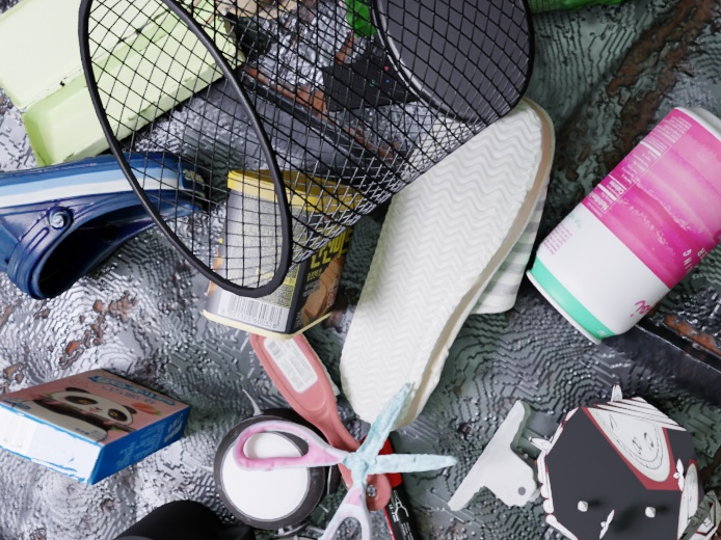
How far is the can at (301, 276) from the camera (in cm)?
68.7
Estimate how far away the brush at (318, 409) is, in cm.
73.2
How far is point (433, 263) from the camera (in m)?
0.668
